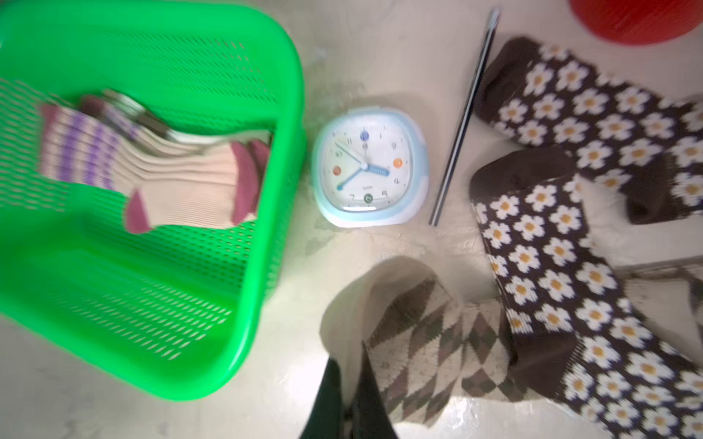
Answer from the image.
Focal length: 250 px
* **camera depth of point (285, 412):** 26.1 centimeters
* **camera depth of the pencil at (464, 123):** 22.9 centimeters
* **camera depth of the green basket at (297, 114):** 16.8 centimeters
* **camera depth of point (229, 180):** 24.8 centimeters
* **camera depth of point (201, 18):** 18.9 centimeters
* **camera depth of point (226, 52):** 20.4 centimeters
